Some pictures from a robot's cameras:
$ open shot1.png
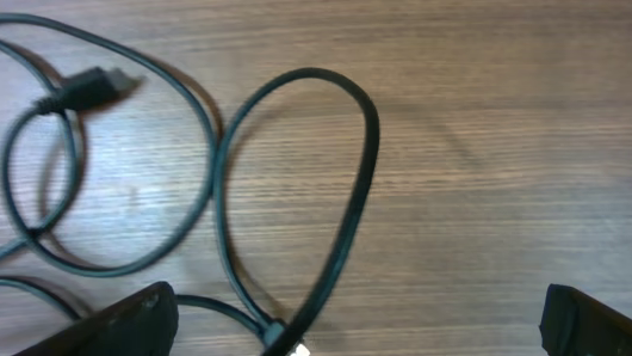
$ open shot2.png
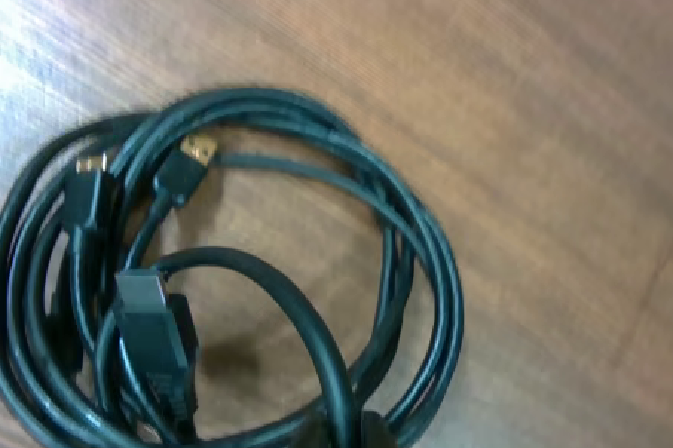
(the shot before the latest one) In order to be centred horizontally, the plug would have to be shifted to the right.
